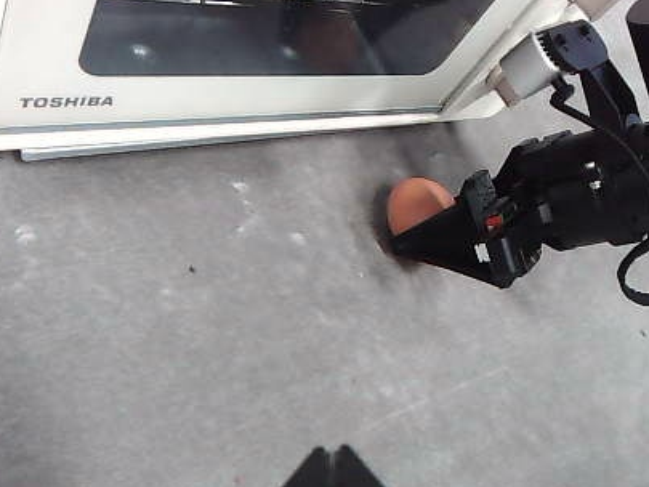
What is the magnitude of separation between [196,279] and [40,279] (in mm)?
75

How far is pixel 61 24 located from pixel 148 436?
0.561 feet

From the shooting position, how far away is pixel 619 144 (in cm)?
35.2

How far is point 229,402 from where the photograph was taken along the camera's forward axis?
34.2 centimetres

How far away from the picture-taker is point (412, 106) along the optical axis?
477mm

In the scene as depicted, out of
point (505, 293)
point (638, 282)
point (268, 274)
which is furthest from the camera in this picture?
point (638, 282)

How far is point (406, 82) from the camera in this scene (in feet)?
1.470

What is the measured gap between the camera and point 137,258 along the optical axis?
36.2cm

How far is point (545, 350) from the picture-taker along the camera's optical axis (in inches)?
18.63

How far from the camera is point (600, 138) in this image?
0.369 m

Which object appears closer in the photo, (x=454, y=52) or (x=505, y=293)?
(x=454, y=52)

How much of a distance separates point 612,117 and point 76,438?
11.42 inches

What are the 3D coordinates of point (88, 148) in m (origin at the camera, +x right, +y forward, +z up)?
(-0.115, 0.361, 0.046)

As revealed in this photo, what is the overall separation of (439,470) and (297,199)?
0.579 ft

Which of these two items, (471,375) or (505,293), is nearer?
(471,375)

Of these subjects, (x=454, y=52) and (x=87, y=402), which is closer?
(x=87, y=402)

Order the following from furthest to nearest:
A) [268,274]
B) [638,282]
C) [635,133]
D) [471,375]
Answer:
[638,282] → [471,375] → [268,274] → [635,133]

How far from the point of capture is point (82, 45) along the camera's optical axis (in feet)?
0.979

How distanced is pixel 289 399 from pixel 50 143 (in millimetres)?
165

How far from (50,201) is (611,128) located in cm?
27.5

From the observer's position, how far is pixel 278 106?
404 mm

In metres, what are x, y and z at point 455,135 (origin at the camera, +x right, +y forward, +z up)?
(0.099, 0.556, 0.082)

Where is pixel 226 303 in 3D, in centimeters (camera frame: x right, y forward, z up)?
(-5.0, 37.3, -3.1)
